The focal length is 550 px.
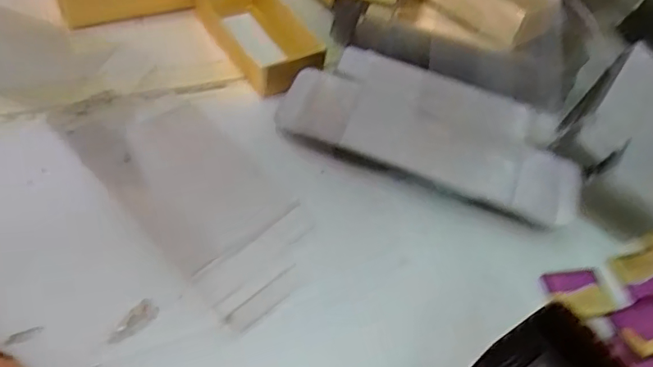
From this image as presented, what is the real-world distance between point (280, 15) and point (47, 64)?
21.6cm

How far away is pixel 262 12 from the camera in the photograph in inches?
20.51

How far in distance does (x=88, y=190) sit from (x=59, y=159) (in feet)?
0.098

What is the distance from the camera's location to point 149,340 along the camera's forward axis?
29.4cm

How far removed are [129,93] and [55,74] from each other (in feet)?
0.203

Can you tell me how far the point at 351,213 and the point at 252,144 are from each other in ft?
0.283

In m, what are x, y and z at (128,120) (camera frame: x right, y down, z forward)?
(-0.137, -0.044, 0.382)

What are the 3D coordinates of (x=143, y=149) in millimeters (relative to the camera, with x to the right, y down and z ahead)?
(-123, -23, 371)

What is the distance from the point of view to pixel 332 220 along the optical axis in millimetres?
351

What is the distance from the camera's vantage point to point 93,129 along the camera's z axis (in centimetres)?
37.6

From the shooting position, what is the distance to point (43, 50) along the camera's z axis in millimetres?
439

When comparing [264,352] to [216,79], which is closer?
[264,352]

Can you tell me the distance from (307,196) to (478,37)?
0.587 feet

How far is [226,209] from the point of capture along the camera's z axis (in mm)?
354

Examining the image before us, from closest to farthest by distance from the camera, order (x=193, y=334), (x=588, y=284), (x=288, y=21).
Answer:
(x=193, y=334) → (x=588, y=284) → (x=288, y=21)

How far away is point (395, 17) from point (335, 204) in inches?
6.48

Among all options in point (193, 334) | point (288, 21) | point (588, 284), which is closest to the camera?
point (193, 334)

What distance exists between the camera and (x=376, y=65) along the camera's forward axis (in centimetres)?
39.7

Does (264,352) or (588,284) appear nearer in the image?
(264,352)

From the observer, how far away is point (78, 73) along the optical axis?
16.20 inches

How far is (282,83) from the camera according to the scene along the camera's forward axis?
1.365ft

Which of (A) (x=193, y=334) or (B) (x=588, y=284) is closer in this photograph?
(A) (x=193, y=334)

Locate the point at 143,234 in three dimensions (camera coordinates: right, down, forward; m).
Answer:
(-0.111, 0.031, 0.336)
